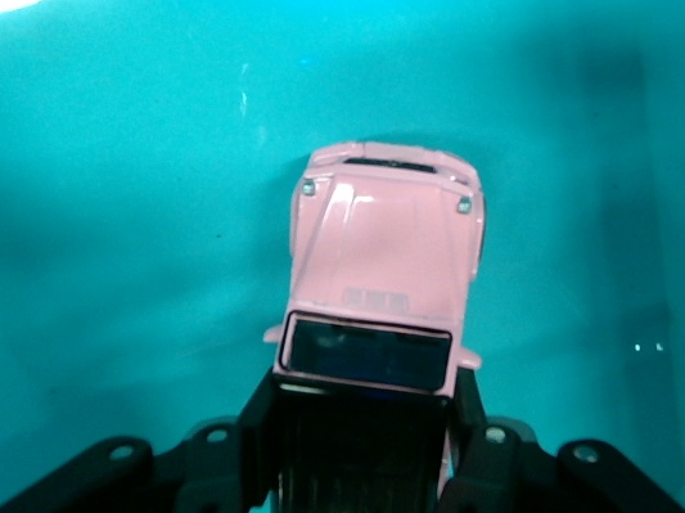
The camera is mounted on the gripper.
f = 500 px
Q: What is the distance between the camera and the pink jeep toy? Give it in centimeters.
A: 13.8 centimeters
Q: Could you tell me the width of the pink jeep toy? Give it in centimeters.
A: 5.1 centimeters
Q: Tell me how long the pink jeep toy is, end to end. Give it in centimeters.
A: 7.4 centimeters
